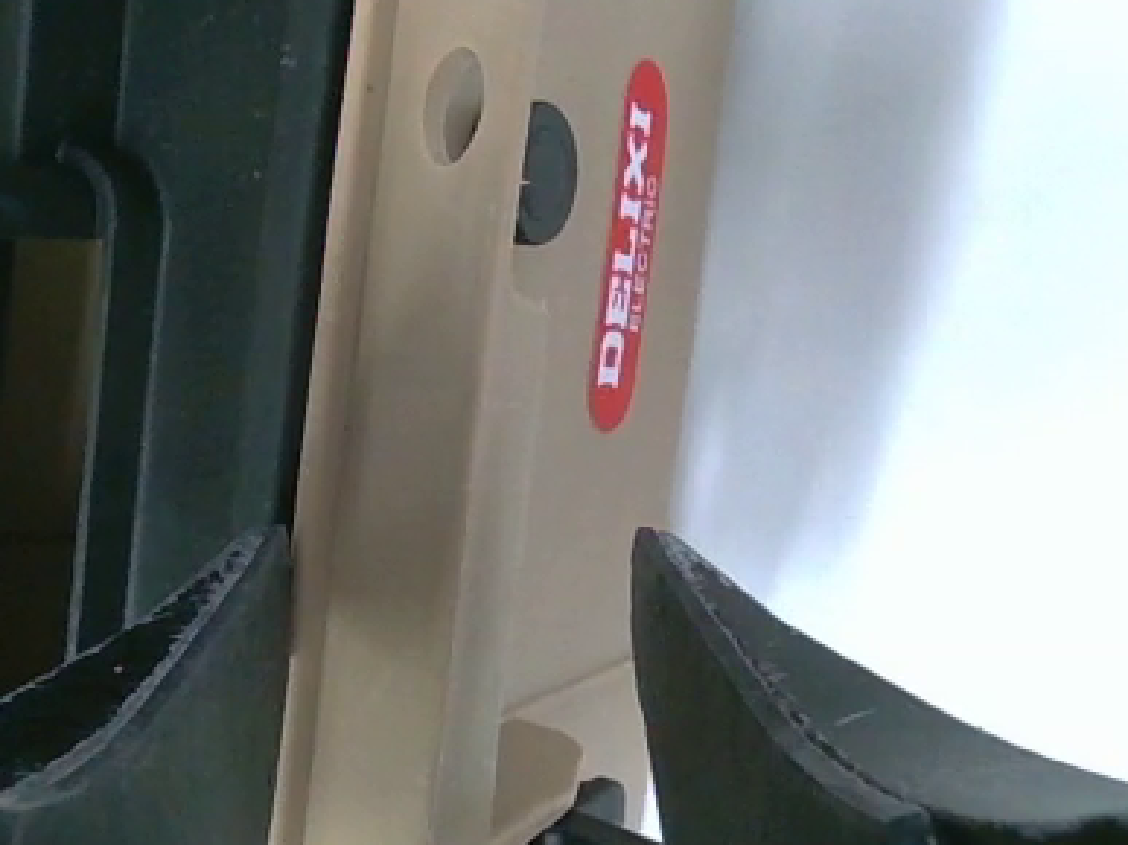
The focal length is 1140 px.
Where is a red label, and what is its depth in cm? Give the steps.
Location: (645, 109)
Edges: (605, 430), (655, 63)
Size in the image = √((655 − 605)² + (430 − 63)²) = 370 px
Actual size ≈ 6.3 cm
Distance from the camera = focal length × actual size ÷ size in the image = 1140 × 6.3 ÷ 370 = 19.4 cm
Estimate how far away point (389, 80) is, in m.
0.142
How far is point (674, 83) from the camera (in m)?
0.203
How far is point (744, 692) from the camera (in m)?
0.091
